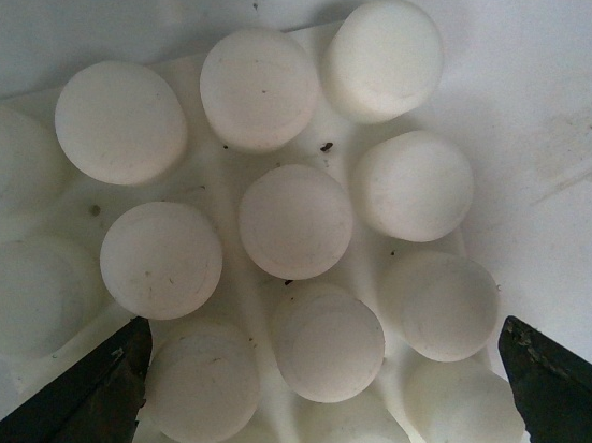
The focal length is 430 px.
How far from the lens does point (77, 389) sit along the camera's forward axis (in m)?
0.07

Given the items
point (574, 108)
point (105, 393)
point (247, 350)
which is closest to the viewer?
point (105, 393)

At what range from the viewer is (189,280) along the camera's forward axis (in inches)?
3.48

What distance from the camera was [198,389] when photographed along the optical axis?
3.57 inches

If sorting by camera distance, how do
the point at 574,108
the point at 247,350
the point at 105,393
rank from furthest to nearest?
the point at 574,108, the point at 247,350, the point at 105,393

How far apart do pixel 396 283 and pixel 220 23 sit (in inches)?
3.25

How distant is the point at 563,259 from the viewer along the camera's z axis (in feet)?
0.43

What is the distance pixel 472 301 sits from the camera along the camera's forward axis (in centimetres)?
10.1

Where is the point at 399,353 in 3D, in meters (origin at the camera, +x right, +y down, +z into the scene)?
(0.029, 0.037, 0.119)

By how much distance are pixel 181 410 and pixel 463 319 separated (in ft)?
0.22

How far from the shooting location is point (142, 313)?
0.287ft

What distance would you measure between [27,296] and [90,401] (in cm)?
3.0

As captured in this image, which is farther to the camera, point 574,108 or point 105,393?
point 574,108

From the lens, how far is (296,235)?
9.3 centimetres

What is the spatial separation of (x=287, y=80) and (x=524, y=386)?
8.3 cm

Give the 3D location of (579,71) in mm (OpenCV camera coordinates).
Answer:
(83, -44, 129)

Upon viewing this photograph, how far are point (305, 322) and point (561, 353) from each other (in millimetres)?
52

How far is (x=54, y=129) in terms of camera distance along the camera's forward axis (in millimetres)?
102

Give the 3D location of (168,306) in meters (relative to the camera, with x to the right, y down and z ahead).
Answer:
(-0.027, 0.018, 0.088)

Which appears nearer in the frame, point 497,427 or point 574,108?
point 497,427

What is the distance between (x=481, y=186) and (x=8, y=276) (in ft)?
0.41

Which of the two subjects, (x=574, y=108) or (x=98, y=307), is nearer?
(x=98, y=307)

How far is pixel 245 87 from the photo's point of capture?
3.56 inches
